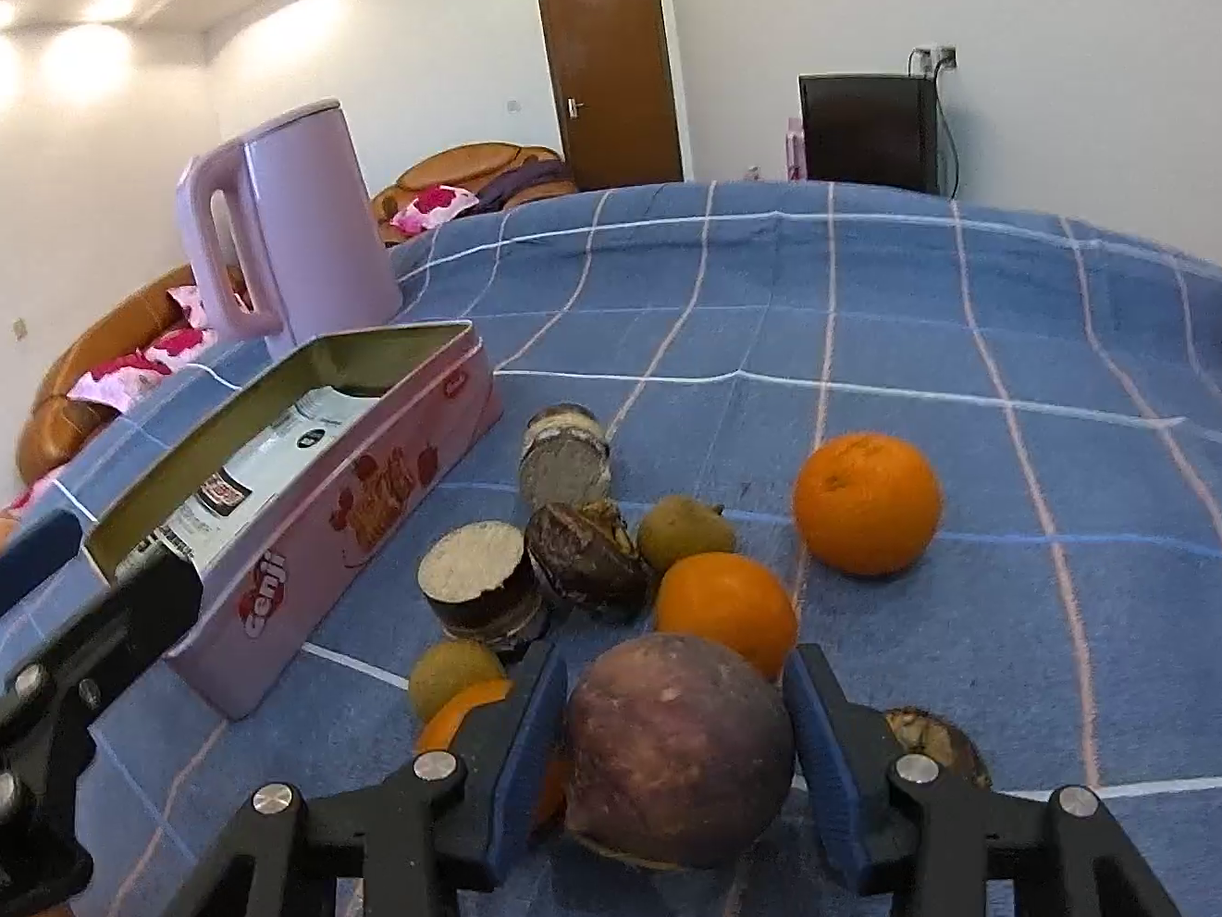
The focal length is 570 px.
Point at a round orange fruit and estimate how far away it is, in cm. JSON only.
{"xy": [867, 497], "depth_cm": 15.2}
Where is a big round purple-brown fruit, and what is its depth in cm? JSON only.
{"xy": [682, 739], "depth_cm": 9.1}
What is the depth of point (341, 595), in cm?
19.0
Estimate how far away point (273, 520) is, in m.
0.16
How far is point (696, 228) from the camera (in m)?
0.37
